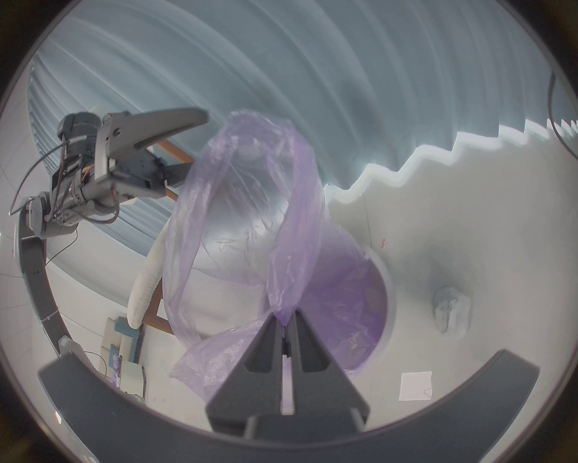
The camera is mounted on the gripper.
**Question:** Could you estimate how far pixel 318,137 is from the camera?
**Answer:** Pixel 318,137 has a depth from the camera of 0.439 meters.

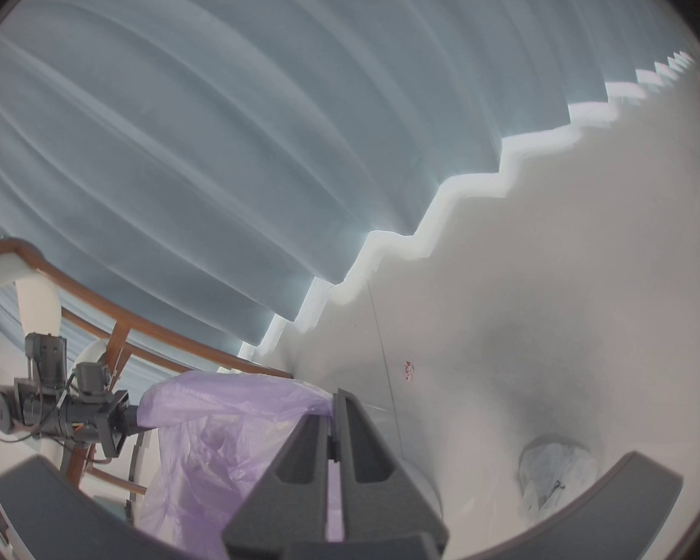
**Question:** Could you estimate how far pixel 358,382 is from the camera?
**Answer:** Pixel 358,382 has a depth from the camera of 0.367 meters.

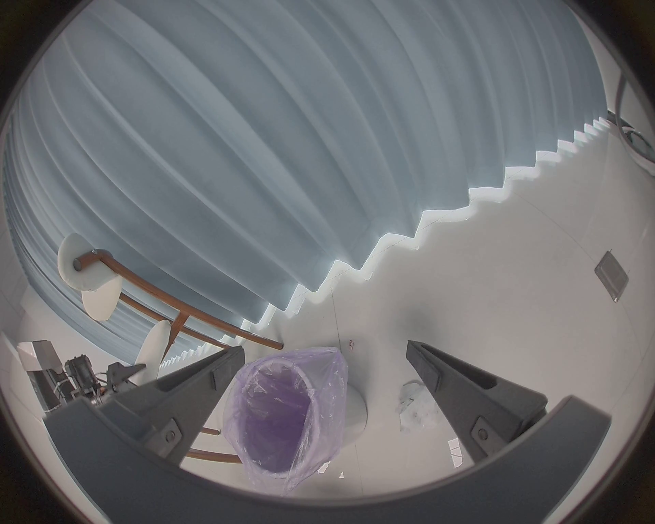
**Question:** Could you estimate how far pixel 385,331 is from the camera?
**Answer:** Pixel 385,331 has a depth from the camera of 0.460 meters.

